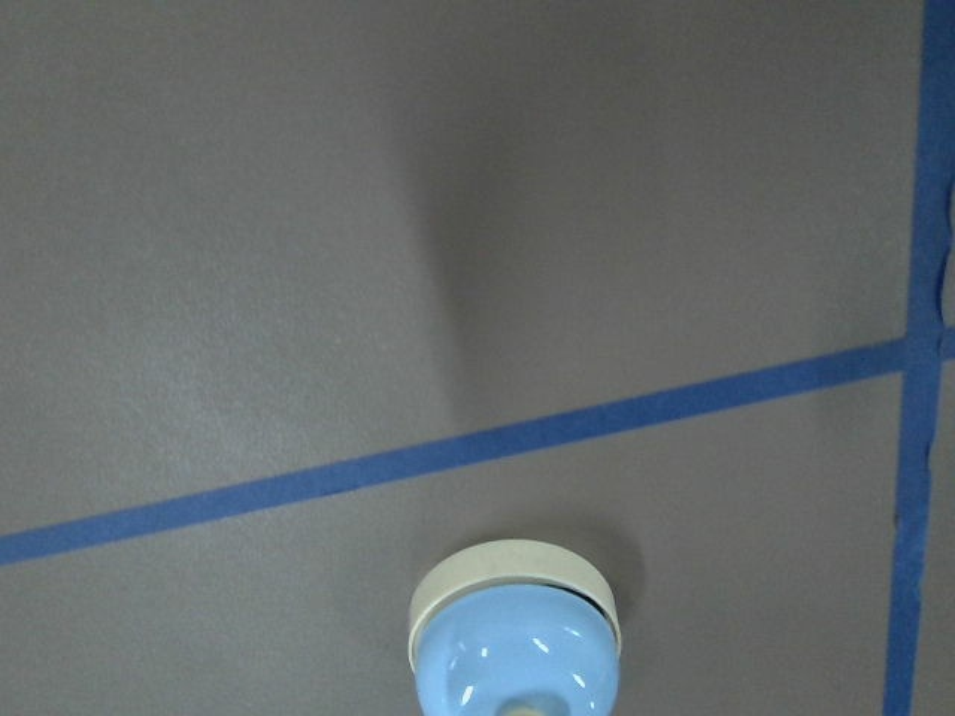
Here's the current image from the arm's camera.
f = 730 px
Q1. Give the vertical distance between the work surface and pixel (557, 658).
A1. Its height is 27 millimetres.

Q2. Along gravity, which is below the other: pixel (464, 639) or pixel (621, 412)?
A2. It's pixel (621, 412).

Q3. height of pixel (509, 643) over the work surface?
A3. It's 25 millimetres up.

